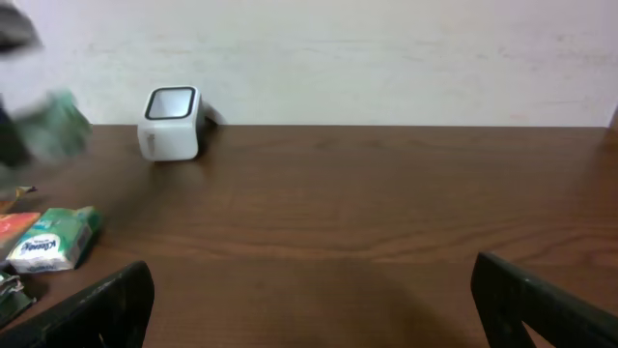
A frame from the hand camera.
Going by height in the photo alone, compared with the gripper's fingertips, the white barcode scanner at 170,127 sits higher.
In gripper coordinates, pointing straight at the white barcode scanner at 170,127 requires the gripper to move down.
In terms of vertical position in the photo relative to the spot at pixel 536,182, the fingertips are further down.
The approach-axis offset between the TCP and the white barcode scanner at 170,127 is 38 centimeters.
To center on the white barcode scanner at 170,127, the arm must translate left.
